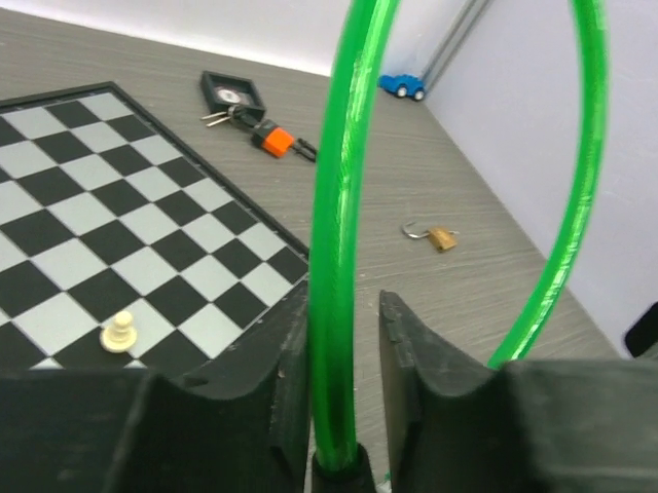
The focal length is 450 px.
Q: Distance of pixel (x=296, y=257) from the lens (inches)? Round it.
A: ~17 in
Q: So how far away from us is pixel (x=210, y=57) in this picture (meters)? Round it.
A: ~0.65 m
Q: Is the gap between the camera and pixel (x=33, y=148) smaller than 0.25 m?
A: No
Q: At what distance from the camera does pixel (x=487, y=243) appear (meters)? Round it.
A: ~0.65 m
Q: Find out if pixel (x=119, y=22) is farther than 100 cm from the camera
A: No
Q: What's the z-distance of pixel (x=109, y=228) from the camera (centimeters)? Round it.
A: ~37 cm
